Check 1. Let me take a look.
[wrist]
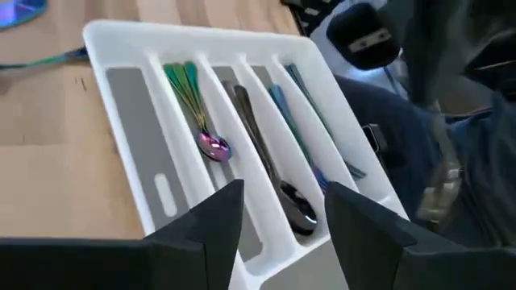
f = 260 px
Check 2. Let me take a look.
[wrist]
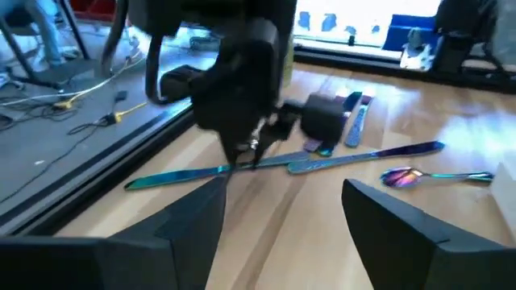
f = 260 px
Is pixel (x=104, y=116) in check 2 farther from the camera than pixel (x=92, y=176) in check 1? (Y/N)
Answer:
Y
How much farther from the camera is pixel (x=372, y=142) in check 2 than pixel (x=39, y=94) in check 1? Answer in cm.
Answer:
13.9 centimeters
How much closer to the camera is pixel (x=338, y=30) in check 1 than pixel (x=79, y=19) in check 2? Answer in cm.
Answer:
289.1 centimeters
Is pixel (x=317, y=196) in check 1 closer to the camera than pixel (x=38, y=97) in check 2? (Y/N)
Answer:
Y
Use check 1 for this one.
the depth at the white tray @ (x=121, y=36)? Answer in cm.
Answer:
25.6 centimeters
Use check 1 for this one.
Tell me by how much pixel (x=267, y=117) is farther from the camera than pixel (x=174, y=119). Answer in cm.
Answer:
6.9 centimeters
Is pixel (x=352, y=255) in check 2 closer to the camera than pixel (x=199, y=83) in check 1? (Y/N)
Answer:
Y
